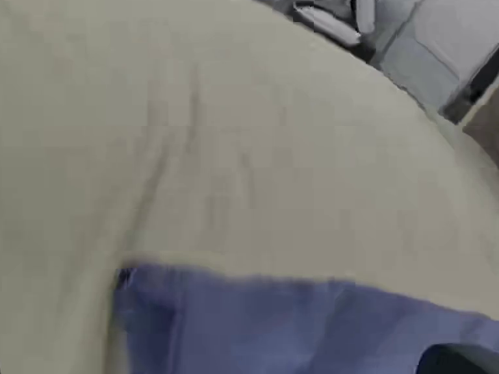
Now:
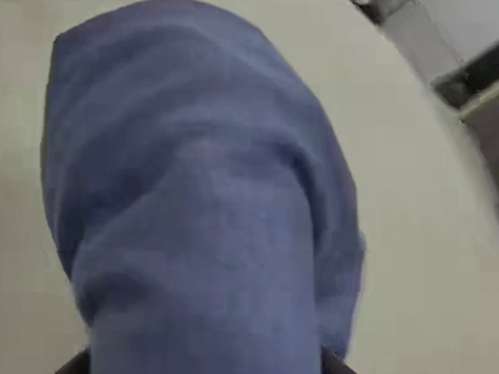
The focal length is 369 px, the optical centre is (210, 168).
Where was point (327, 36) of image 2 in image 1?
[267, 56]
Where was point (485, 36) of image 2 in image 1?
[481, 46]
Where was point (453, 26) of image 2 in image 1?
[447, 44]
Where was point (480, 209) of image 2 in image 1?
[490, 210]
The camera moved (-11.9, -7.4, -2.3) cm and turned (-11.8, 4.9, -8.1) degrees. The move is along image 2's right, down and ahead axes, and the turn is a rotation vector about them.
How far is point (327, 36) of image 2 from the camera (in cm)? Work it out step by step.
Match in image 1: (267, 56)
Lens distortion: too large to triangulate
Depth by eye ≈ 58.6 cm
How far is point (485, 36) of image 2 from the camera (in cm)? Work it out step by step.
Match in image 1: (481, 46)
Lens distortion: too large to triangulate
Depth by eye ≈ 231.5 cm
